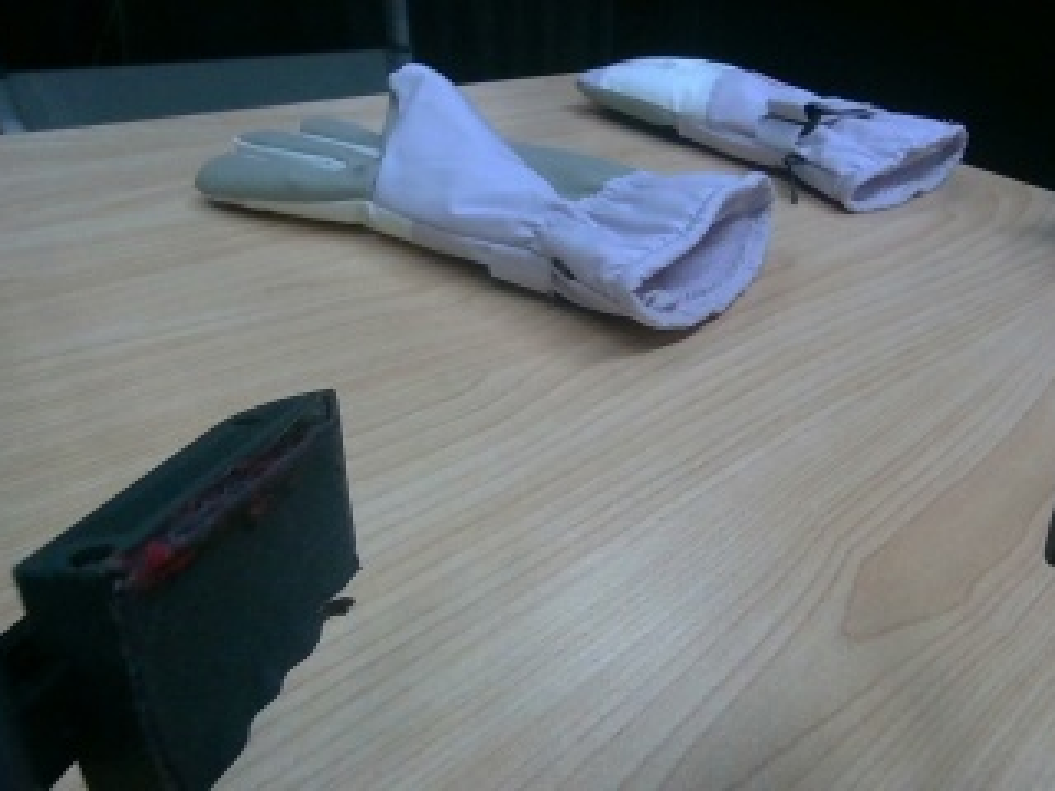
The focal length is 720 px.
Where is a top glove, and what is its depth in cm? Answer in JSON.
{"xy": [872, 156], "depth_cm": 36.2}
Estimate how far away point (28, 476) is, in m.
0.17
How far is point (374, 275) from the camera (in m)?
0.28
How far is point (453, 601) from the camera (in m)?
0.15
